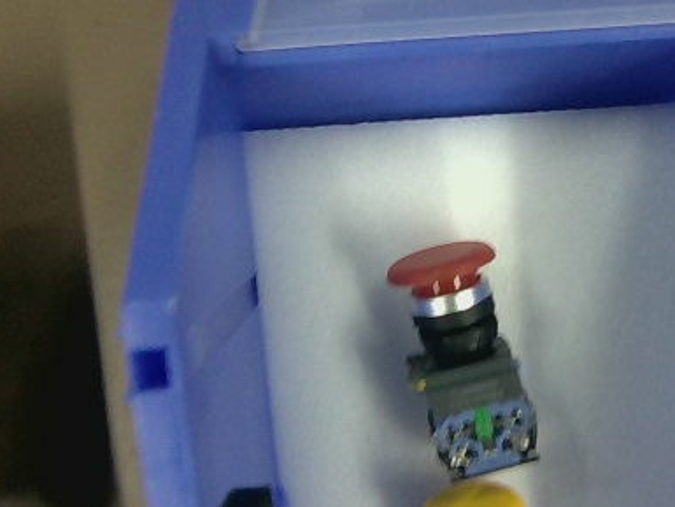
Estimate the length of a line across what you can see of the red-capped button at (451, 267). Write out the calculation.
Real size ≈ 3.5 cm
Edge pixels: (390, 281), (493, 259)
Apparent size = sqrt((493 - 390)^2 + (281 - 259)^2) = 105 px
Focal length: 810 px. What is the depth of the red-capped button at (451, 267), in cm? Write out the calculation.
Distance = focal length * real size / apparent size = 810 * 3.5 / 105 = 27.0 cm
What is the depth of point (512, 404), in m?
0.268
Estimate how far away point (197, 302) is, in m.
0.208
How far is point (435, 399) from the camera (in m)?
0.267
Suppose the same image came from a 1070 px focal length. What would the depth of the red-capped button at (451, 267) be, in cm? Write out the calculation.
Distance = focal length * real size / apparent size = 1070 * 3.5 / 105 = 35.7 cm
